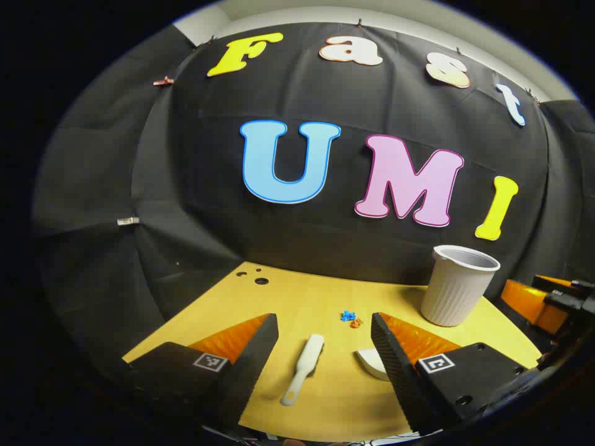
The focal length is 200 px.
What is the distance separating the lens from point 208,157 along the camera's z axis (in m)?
0.641

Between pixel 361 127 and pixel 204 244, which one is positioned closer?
pixel 361 127

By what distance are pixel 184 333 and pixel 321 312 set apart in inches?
15.50

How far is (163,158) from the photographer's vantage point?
62.8cm

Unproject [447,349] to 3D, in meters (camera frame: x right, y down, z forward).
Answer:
(0.084, 0.084, 0.067)

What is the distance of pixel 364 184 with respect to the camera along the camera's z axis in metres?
0.582

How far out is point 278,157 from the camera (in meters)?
0.594

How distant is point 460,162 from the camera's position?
1.489ft

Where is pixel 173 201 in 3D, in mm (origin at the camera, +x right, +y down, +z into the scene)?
(-517, -101, 701)

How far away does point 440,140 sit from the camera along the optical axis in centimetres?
45.4

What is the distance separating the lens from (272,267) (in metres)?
0.812

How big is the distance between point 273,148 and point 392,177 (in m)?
0.385

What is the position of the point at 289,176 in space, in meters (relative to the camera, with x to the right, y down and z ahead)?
(-0.029, -0.167, 0.608)

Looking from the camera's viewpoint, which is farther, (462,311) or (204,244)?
(204,244)

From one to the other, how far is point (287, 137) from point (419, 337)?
0.622 m

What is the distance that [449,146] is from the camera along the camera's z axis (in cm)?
45.0

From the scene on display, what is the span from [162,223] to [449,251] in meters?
1.048

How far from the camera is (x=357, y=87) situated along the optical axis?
0.454 m

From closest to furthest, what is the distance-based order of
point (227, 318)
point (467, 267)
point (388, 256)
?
point (467, 267), point (227, 318), point (388, 256)

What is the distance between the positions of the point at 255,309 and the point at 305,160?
52.9cm

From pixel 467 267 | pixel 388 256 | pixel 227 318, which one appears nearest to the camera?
pixel 467 267

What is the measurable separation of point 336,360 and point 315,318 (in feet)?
0.575
